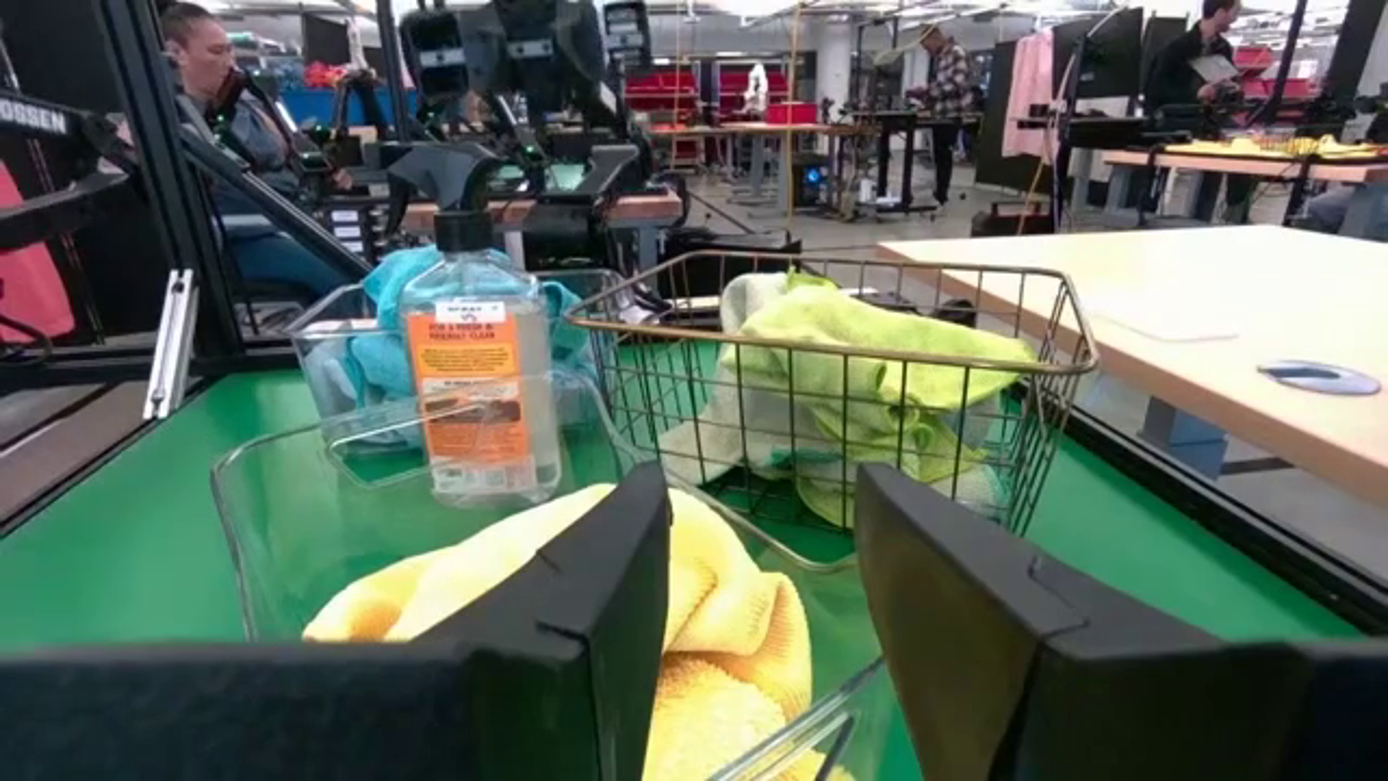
I'm curious how long the small bottle is. Measure in mm. No need to be exact. Just the number.
181
Give me the range from the camera to the yellow towel at x=734, y=664. Measure in mm. No need to be exact. Just the number.
222
Measure the width of the small bottle from the image. Measure in mm. No need to be exact. Just the number.
79
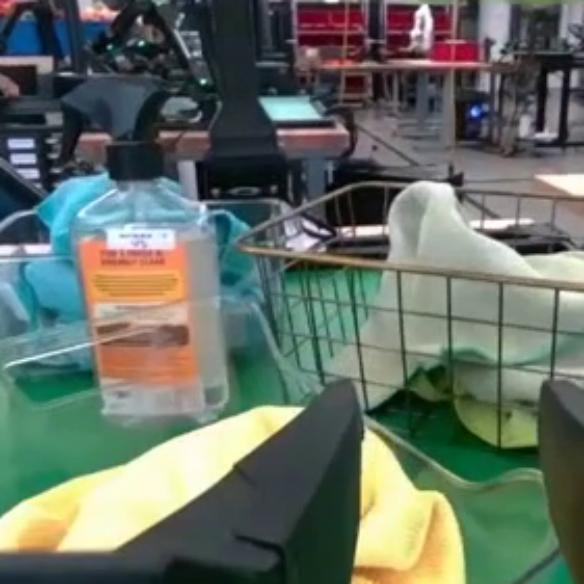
Give me the range from the camera to the cloth at x=497, y=356. Measure in mm. No need to be exact. Just the number.
378
